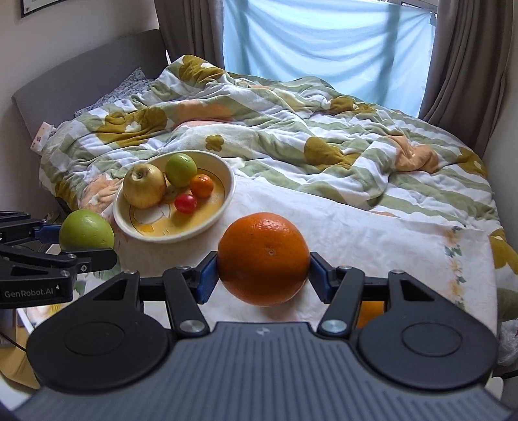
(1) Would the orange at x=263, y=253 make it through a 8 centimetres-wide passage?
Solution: Yes
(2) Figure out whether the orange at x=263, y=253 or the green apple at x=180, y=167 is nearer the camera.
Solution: orange
